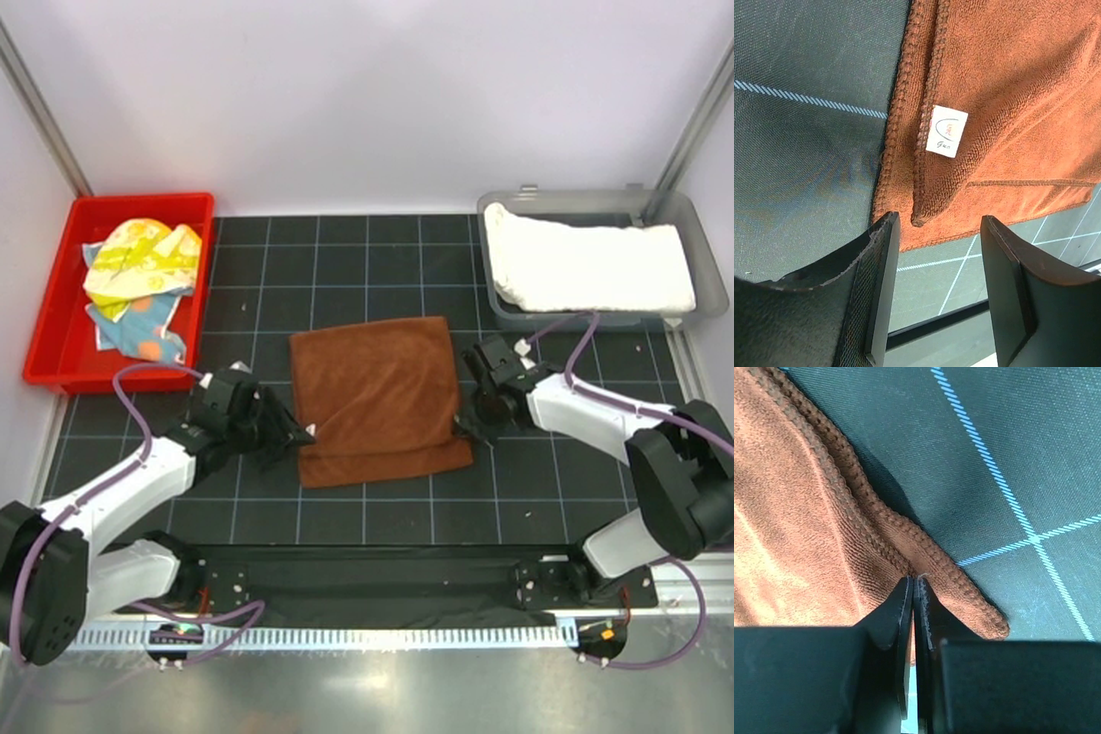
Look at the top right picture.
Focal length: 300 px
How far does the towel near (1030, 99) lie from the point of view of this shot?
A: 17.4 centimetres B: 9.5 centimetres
A
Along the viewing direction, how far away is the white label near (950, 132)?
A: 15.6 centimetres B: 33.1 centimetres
A
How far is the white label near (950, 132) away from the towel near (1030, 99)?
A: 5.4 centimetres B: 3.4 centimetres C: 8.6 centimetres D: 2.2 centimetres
A
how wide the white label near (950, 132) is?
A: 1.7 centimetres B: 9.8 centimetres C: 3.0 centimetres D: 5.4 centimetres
A
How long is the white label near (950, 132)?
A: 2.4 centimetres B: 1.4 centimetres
A
